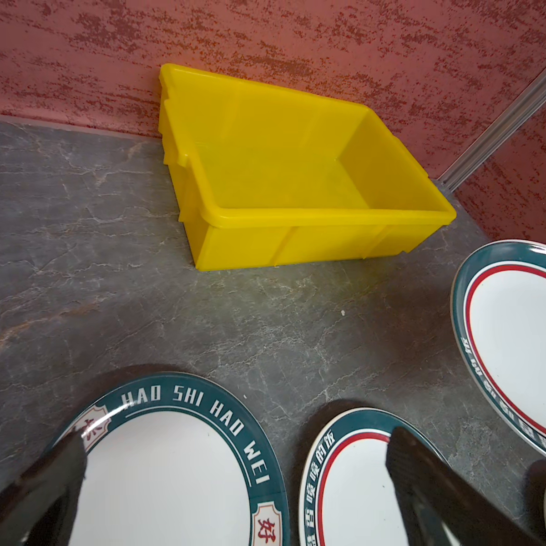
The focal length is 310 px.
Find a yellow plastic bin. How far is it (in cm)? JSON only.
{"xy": [300, 179], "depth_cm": 50.1}
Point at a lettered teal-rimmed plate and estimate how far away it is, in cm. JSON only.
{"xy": [171, 472], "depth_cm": 23.3}
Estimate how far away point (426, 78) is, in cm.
52.2
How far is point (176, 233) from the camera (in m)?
0.367
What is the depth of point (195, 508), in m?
0.226
